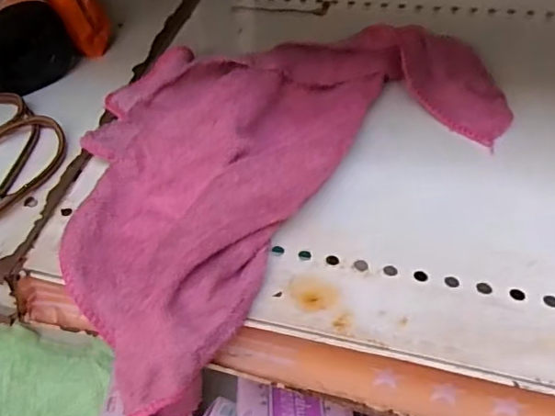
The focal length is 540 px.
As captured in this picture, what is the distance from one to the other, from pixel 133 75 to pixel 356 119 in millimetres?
157

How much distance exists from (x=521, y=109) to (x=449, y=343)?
172mm

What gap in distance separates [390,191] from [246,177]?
0.243 ft

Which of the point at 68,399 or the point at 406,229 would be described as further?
the point at 68,399

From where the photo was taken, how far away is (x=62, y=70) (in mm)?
366

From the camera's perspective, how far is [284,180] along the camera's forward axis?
0.265 metres

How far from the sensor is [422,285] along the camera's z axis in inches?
9.69

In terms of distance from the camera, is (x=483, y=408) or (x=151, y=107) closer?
(x=483, y=408)

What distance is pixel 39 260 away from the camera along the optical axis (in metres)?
0.250

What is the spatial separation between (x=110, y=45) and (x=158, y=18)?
0.170ft

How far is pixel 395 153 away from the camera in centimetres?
30.6

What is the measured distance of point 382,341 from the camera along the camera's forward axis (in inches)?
8.84

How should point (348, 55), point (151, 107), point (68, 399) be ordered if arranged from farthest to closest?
point (68, 399)
point (348, 55)
point (151, 107)

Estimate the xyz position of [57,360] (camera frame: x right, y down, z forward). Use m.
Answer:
(-0.230, 0.161, 0.543)

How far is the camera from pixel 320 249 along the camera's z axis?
25.8 centimetres

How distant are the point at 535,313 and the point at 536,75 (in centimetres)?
18.6

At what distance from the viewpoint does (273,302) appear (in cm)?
23.6

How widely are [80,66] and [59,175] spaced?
0.121m

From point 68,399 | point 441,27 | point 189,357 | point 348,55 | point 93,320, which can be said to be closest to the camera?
point 189,357

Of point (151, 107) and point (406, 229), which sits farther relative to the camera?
point (151, 107)

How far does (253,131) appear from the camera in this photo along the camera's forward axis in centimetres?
30.0

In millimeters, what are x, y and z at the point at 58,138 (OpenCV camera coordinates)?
(-133, -43, 314)

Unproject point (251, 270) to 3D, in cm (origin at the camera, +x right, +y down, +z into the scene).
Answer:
(-1.2, 2.7, 23.6)
